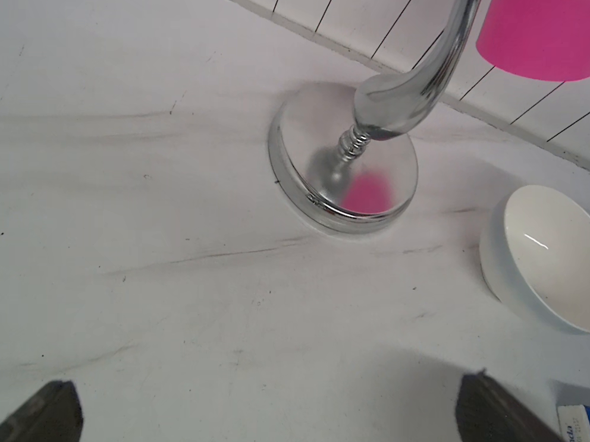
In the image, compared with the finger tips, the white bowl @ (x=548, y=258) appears higher.
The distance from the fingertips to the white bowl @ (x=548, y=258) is 16 inches.
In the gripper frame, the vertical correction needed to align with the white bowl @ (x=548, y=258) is 6 inches down.
